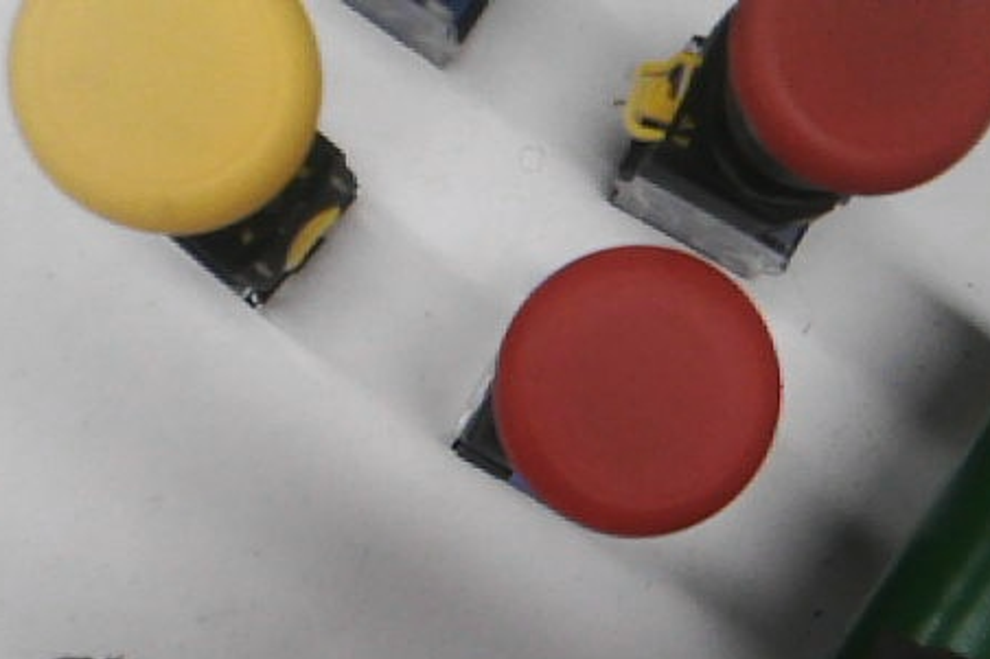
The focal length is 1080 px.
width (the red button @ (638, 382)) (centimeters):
3.7
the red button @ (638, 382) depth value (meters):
0.140
